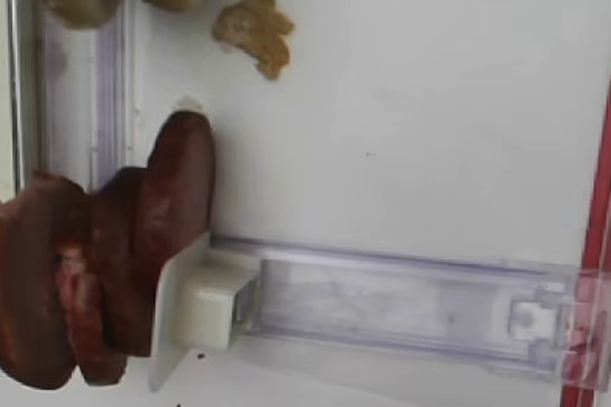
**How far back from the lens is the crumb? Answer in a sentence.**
I'd say 24.1 centimetres.

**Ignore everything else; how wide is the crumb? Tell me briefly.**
Around 2.4 centimetres, I'd say.

